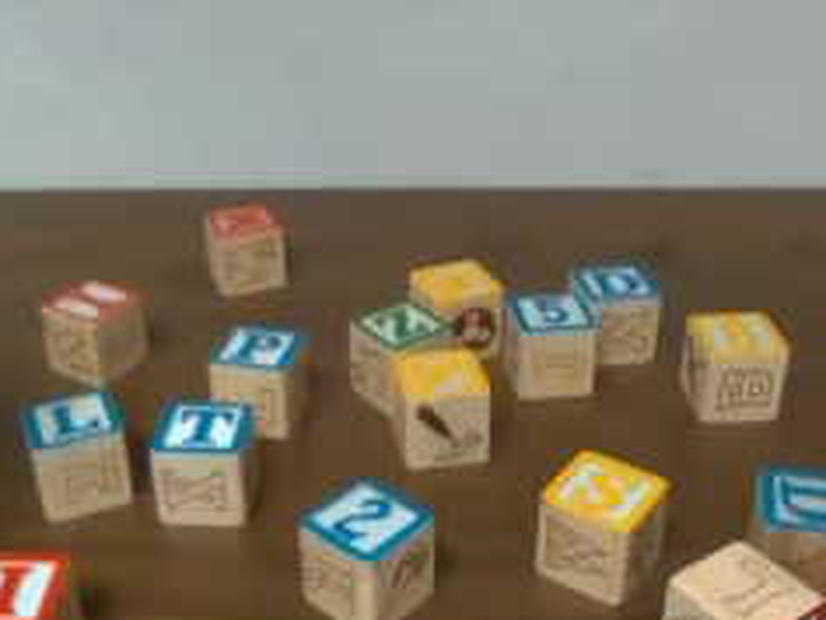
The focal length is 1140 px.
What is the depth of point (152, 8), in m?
0.58
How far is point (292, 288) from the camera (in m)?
0.53
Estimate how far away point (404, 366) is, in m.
0.41
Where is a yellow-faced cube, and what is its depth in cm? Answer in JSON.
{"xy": [733, 348], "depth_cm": 41.9}
